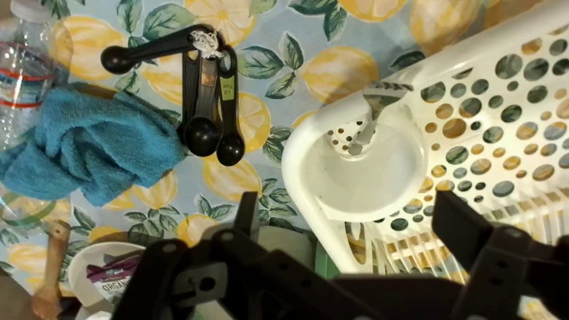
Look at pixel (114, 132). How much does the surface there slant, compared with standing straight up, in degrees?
43
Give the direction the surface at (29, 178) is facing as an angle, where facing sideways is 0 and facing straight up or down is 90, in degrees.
63
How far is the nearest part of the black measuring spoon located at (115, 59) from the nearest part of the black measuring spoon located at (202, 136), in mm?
13
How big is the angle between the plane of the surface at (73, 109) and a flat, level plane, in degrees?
64
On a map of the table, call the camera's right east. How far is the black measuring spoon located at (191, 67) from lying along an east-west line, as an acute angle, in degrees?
80
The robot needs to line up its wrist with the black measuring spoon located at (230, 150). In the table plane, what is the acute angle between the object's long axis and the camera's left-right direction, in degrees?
87
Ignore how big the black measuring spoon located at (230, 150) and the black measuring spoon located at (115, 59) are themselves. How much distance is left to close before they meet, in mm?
20
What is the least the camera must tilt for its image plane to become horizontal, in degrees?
28
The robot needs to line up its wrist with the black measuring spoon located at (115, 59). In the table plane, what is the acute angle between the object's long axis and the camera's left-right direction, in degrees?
14
